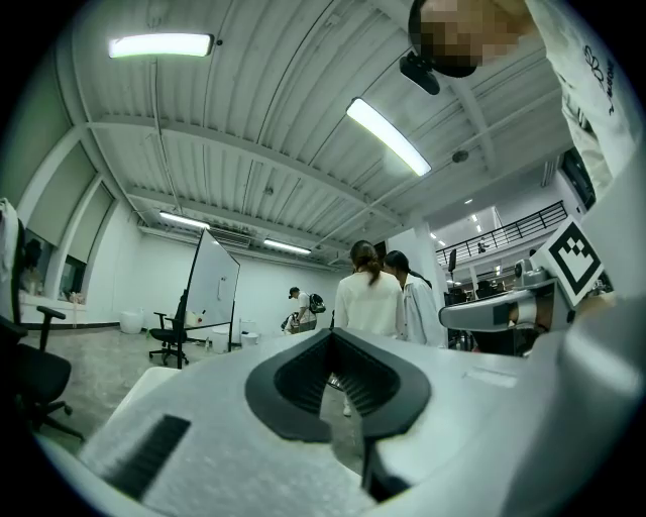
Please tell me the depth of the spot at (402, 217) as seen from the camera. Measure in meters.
2.884 meters

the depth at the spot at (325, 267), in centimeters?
512.1 centimeters

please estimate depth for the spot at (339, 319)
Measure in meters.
0.910 meters

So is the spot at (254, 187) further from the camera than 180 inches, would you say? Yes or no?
no

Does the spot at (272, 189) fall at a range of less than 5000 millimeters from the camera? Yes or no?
yes

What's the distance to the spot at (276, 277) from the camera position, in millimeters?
4437 millimeters

